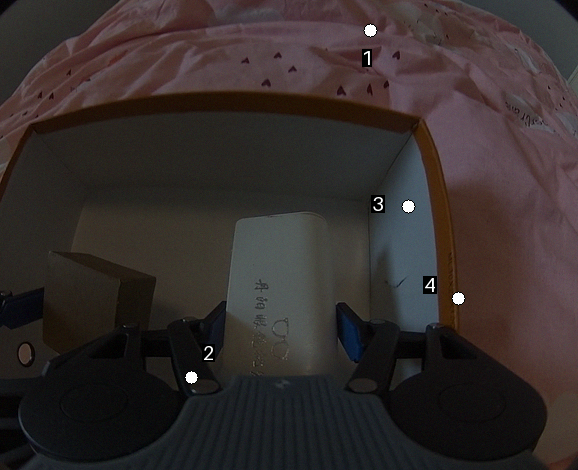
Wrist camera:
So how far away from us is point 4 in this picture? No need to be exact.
That's 111 millimeters.
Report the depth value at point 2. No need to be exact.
That's 60 millimeters.
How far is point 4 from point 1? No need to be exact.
Approximately 369 millimeters.
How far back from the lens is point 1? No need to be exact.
It's about 280 millimeters away.
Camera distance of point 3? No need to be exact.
It's about 167 millimeters away.
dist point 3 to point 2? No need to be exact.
It's about 162 millimeters.
